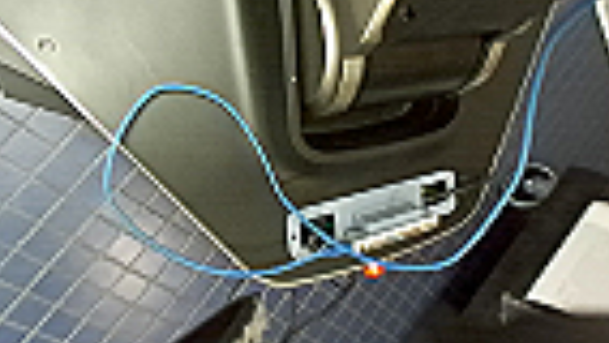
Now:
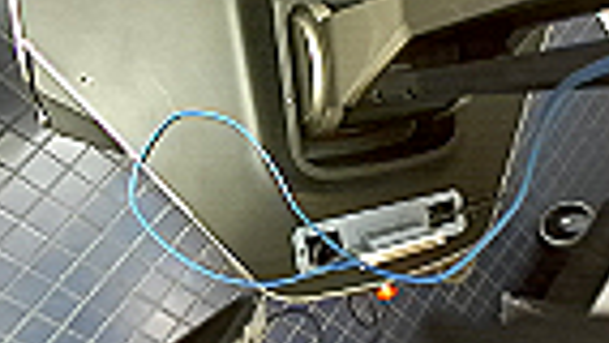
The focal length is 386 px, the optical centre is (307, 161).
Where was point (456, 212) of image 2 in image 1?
[449, 191]
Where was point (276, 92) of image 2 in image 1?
[277, 67]
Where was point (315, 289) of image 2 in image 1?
[306, 272]
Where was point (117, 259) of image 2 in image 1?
[83, 223]
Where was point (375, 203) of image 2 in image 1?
[371, 185]
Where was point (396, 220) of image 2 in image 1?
[388, 203]
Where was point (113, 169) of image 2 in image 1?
[73, 126]
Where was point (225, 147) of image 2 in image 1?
[213, 128]
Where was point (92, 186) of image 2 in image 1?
[49, 145]
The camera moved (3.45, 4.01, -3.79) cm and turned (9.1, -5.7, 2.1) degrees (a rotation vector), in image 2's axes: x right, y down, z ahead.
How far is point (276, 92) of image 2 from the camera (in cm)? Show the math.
Match in image 1: (277, 67)
Lens distortion: small
Corrected for the turn = (277, 67) rotated by (-9.1, 5.7, -2.1) degrees = (314, 131)
Shift in y = 131 - 92 = 39 px
Pixels from centre = 131 - 161 = -30 px
Depth = (focal length × move down - pixels from centre × move ahead) / shift = (386 × 4.01 - (-30) × (-3.79)) / 39 = (1547.86 - 113.7) / 39 = 1434.16 / 39 = 36.8 cm
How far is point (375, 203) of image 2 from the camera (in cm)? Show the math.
Match in image 1: (371, 185)
Lens distortion: small
Corrected for the turn = (371, 185) rotated by (-9.1, 5.7, -2.1) degrees = (415, 246)
Shift in y = 246 - 203 = 43 px
Pixels from centre = 246 - 161 = 85 px
Depth = (focal length × move down - pixels from centre × move ahead) / shift = (386 × 4.01 - 85 × (-3.79)) / 43 = (1547.86 - (-322.15)) / 43 = 1870.01 / 43 = 43.5 cm
